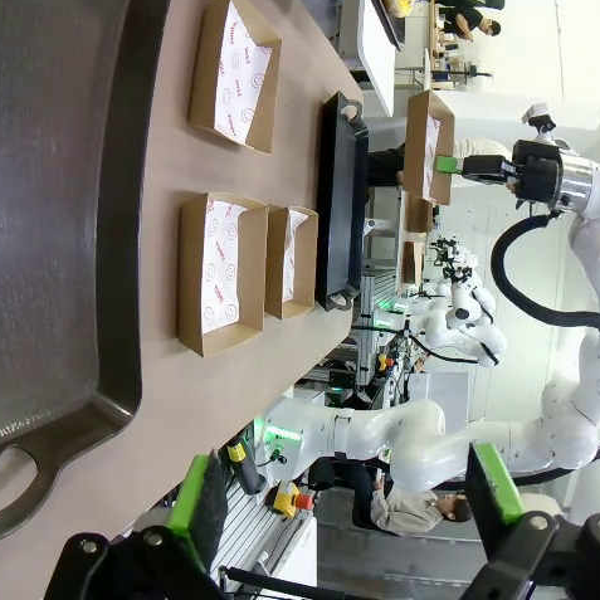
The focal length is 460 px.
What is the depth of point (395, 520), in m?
2.695
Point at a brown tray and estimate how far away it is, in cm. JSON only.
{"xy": [58, 72], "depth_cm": 21.2}
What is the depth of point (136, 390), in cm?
30.0
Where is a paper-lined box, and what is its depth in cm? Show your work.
Location: (223, 225)
Endpoints: (219, 352), (224, 194)
Apparent span = sqrt((224 - 219)^2 + (352 - 194)^2) = 158 px
True span ≈ 15.7 cm
Depth = focal length * true span / apparent span = 460 * 15.7 / 158 = 45.7 cm
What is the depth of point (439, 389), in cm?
276.9
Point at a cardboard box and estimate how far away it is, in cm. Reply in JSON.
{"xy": [302, 303], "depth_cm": 71.2}
